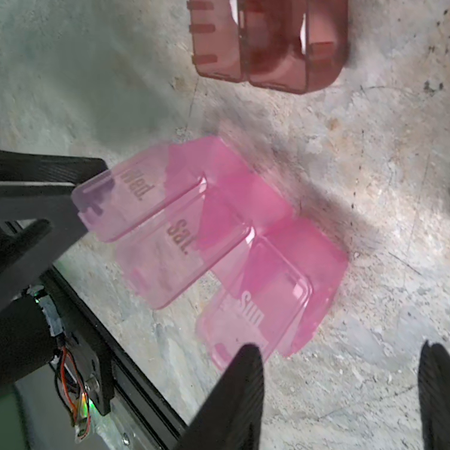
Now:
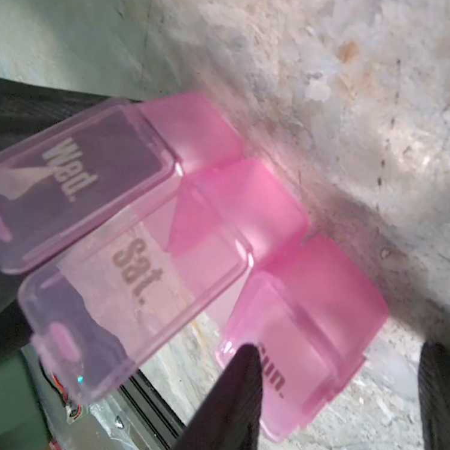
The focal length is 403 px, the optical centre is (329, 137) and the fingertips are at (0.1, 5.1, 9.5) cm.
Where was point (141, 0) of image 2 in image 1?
[190, 79]
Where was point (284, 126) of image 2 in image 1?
[291, 169]
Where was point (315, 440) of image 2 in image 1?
[306, 415]
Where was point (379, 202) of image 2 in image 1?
[352, 219]
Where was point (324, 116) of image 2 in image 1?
[317, 163]
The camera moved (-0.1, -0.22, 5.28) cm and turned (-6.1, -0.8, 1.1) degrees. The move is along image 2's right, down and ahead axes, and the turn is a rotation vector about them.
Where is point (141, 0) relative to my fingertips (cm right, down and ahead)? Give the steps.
In image 1: (190, 79)
Lens distortion: small
With the camera's turn undone = (190, 79) rotated by (6.1, 0.8, -1.1) degrees = (192, 37)
Disparity in x = 192 - 141 = 51 px
Pixels from centre = 192 - 329 = -137 px
Depth = (focal length × move right - pixels from centre × move ahead) / disparity = (403 × (-0.1) - (-137) × 5.28) / 51 = (-40.3 - (-723.36)) / 51 = 683.06 / 51 = 13.4 cm
Right of the camera ≈ -6.3 cm
Down from the camera ≈ -4.2 cm
From the fingertips = (right, down, depth) - fingertips = (-6.3, -4.2, 13.4) - (0.1, 5.1, 9.5) = (-6.4, -9.3, 3.9) cm
If I closed now, would that point be between the fingertips? no
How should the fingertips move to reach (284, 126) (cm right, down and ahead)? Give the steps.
In image 1: (291, 169)
Lens distortion: small
With the camera's turn undone = (291, 169) rotated by (6.1, 0.8, -1.1) degrees = (297, 127)
Disparity in x = 297 - 284 = 13 px
Pixels from centre = 297 - 329 = -32 px
Depth = (focal length × move right - pixels from centre × move ahead) / disparity = (403 × (-0.1) - (-32) × 5.28) / 13 = (-40.3 - (-168.96)) / 13 = 128.66 / 13 = 9.9 cm
Right of the camera = (x - centre x) × depth / focal length = (284 - 329) × 9.9 / 403 = -1.1 cm
Down from the camera = (y - centre y) × depth / focal length = (126 - 137) × 9.9 / 403 = -0.3 cm
From the fingertips = (right, down, depth) - fingertips = (-1.1, -0.3, 9.9) - (0.1, 5.1, 9.5) = (-1.2, -5.4, 0.4) cm
If I closed now, would that point be between the fingertips? no
